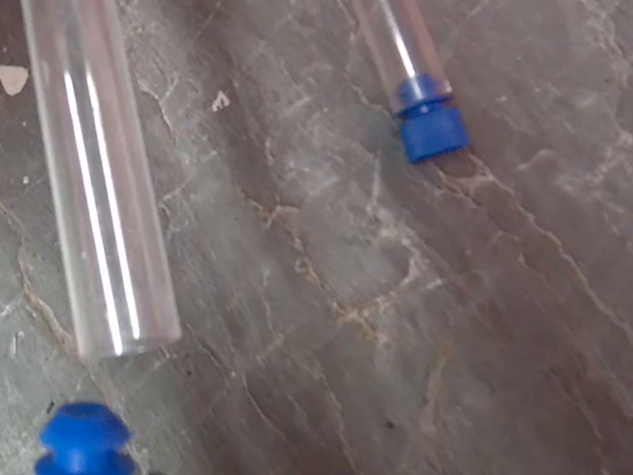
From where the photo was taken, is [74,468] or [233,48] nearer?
[74,468]

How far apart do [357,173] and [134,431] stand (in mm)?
92

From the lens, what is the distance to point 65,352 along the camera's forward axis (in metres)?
0.16

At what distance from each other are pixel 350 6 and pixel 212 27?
0.04 metres

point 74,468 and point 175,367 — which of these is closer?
point 74,468

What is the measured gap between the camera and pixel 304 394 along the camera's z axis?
18.7cm

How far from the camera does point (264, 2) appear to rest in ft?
0.65

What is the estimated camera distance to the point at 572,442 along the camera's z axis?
0.21 m

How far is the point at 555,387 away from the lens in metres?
0.21

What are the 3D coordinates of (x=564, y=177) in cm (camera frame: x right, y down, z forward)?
(6.6, -1.8, 22.4)

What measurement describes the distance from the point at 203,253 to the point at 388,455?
6.8cm

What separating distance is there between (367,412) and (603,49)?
0.13 m

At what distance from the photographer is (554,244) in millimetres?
220

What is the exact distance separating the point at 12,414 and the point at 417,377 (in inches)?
4.29

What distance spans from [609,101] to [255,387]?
13.5 cm

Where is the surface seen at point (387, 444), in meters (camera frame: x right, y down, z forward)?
(0.015, 0.050, 0.194)

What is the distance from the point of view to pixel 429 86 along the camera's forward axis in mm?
199

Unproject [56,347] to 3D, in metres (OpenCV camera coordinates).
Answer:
(-0.067, 0.028, 0.163)

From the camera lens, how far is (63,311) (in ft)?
0.54

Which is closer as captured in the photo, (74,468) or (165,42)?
(74,468)

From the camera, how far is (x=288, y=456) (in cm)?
18.4
